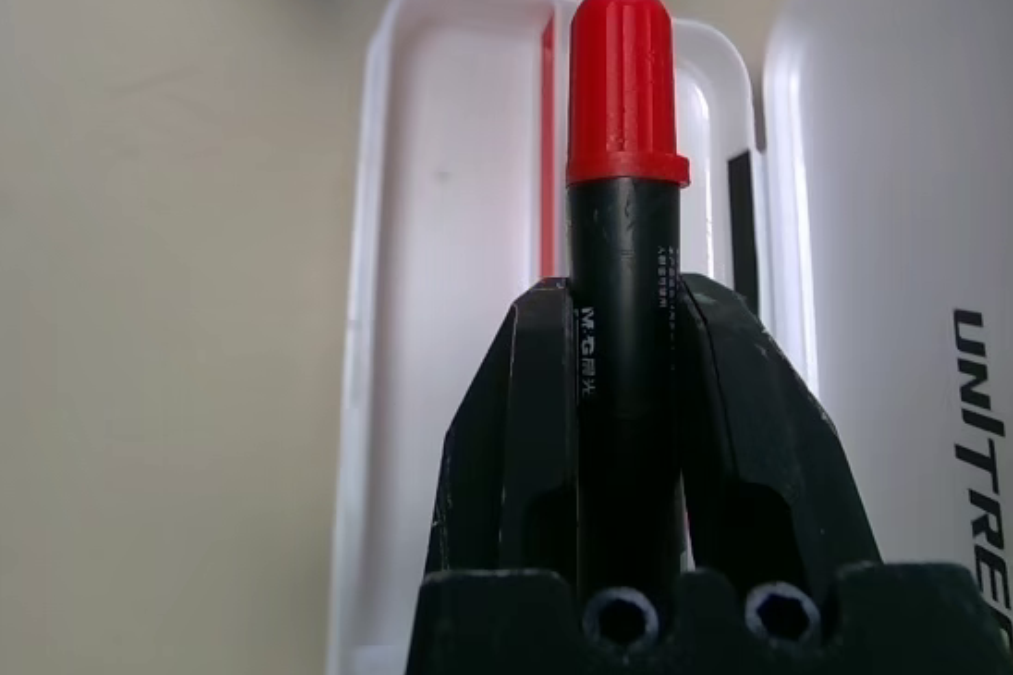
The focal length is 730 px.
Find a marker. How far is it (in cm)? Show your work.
Position in the image: (627, 95)
Endpoints: (573, 297), (675, 297)
Span in pixels = 675 - 573 = 102 px
Physical span ~ 1.6 cm
Depth = focal length * physical span / span in pixels = 730 * 1.6 / 102 = 11.5 cm
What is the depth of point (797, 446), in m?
0.083
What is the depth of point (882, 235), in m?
0.129
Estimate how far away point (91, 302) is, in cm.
14.3
